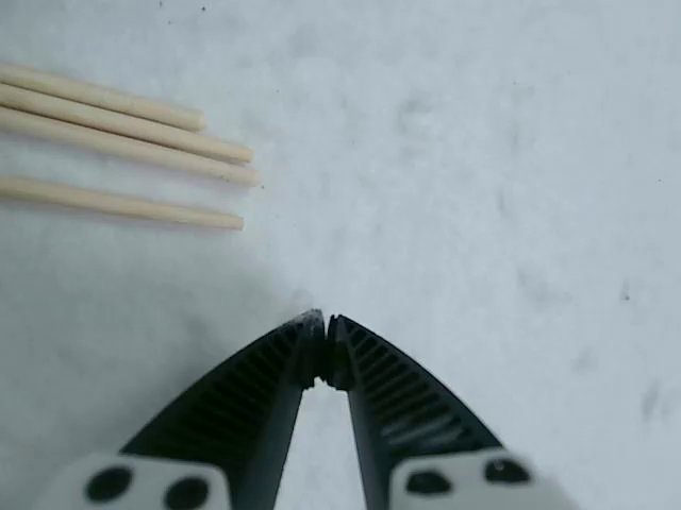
If I drew a straight line from the surface at (301, 381) to the surface at (663, 423), how long would it be?
a: 65 cm b: 32 cm c: 16 cm d: 8 cm
=> c
what is distance of the surface at (663, 423) to the camera
a: 37 cm b: 19 cm
=> b
Report the depth value at the surface at (301, 381).
a: 12 cm b: 22 cm
=> a
Which of the surface at (211, 190) or the surface at (659, 22) is the shorter distance from the camera?
a: the surface at (659, 22) b: the surface at (211, 190)
=> b
Roughly how far is the surface at (350, 434) from the surface at (211, 190) in the actual scene?
a: 8 cm b: 17 cm
=> a
Can you tell if the surface at (27, 77) is more than 6 cm away from the camera?
a: No b: Yes
=> b
